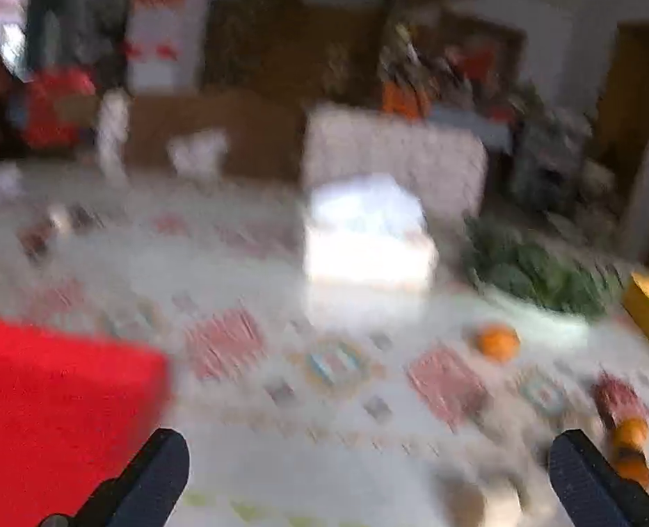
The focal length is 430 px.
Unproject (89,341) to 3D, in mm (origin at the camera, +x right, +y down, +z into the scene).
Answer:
(-164, 49, 261)

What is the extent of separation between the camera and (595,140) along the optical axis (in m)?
3.189

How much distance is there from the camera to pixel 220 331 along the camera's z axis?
341 mm

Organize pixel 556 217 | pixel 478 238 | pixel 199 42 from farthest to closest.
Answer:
1. pixel 556 217
2. pixel 199 42
3. pixel 478 238

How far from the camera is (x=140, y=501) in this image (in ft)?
0.256

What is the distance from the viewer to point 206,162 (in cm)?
90.0

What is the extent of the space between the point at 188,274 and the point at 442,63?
9.722 feet

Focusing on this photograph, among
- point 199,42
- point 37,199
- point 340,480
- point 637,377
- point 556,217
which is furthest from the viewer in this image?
point 556,217

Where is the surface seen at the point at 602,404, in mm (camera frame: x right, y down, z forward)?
(241, 119, 300)

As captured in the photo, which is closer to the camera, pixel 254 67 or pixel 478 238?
pixel 478 238

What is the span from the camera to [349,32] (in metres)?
3.588

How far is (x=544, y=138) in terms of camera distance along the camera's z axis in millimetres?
3416

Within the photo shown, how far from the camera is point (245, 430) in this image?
0.831 feet

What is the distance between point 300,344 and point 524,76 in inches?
189.02

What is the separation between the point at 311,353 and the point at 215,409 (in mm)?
95

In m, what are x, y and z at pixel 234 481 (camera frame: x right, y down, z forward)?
(-0.054, 0.122, 0.218)

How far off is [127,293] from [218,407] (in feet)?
0.546

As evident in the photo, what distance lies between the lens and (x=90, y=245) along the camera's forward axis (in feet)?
1.450

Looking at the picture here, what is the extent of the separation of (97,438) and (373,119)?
826mm

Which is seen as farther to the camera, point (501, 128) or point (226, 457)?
point (501, 128)

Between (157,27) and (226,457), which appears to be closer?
(226,457)

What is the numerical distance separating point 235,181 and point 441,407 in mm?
531

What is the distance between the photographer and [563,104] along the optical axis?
151.06 inches
